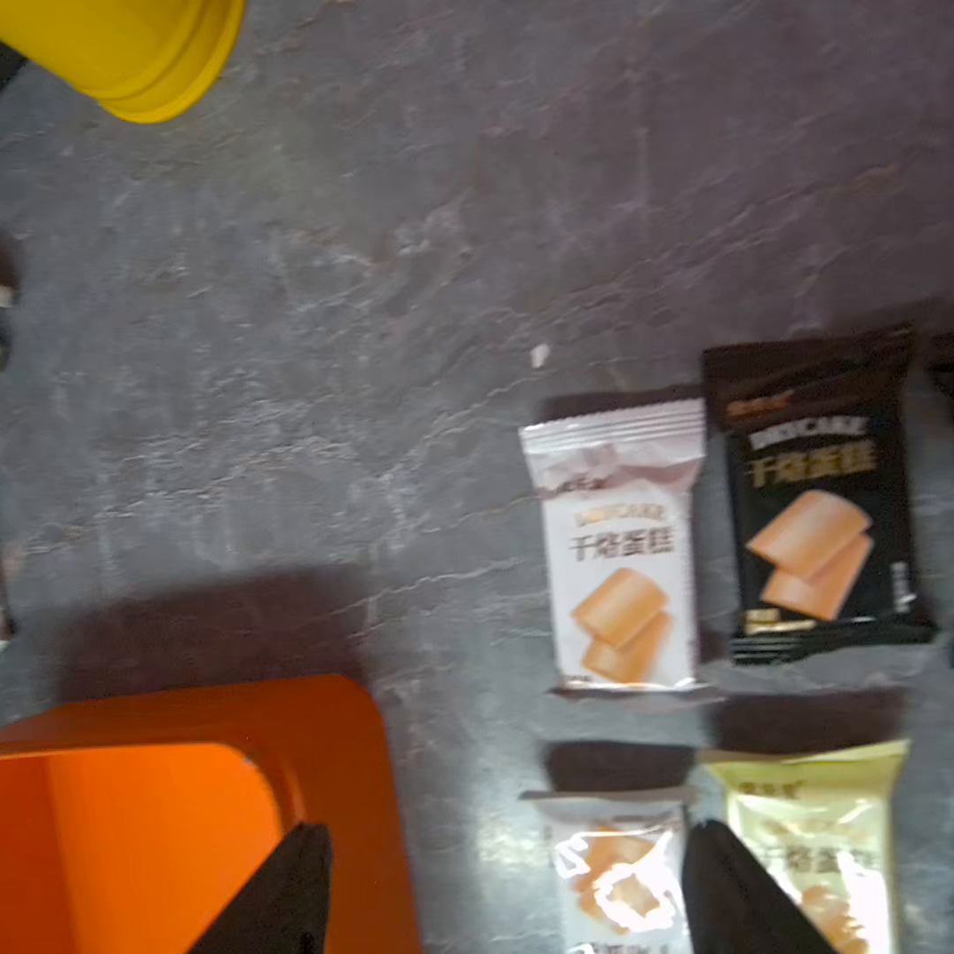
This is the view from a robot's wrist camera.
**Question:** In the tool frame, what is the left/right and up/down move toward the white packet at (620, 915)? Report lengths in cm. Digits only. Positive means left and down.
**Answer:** -3.8, 10.1

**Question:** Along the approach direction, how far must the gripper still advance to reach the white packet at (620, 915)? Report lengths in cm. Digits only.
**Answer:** 5.6

